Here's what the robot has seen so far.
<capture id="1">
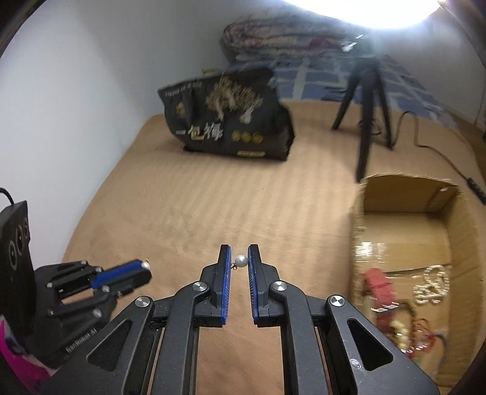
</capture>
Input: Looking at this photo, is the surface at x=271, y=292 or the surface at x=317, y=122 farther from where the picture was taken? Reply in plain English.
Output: In this photo, of the surface at x=271, y=292 and the surface at x=317, y=122, the more distant one is the surface at x=317, y=122.
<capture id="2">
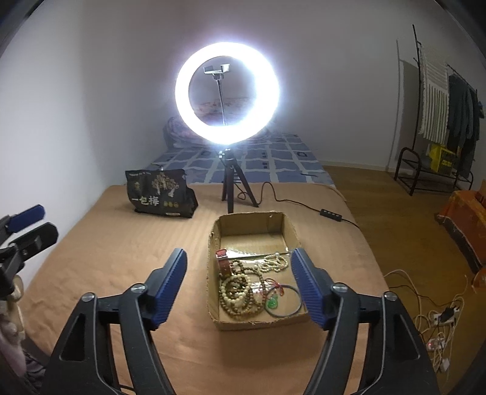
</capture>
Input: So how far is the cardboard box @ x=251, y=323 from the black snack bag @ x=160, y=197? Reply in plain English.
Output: Between the cardboard box @ x=251, y=323 and the black snack bag @ x=160, y=197, the distance is 44.6 centimeters.
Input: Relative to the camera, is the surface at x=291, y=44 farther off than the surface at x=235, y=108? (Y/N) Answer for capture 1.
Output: Y
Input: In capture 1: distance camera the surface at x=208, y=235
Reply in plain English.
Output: Along the camera's viewing axis, the surface at x=208, y=235 is 22.6 centimeters out.
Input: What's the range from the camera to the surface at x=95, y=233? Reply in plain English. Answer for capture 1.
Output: The estimated depth of the surface at x=95, y=233 from the camera is 28.2 centimeters.
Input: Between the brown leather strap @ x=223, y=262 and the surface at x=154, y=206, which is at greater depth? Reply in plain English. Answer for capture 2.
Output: Between the brown leather strap @ x=223, y=262 and the surface at x=154, y=206, the one lying at greater depth is the surface at x=154, y=206.
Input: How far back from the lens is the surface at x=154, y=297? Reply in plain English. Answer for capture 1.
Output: The distance between the lens and the surface at x=154, y=297 is 19.0 centimeters.
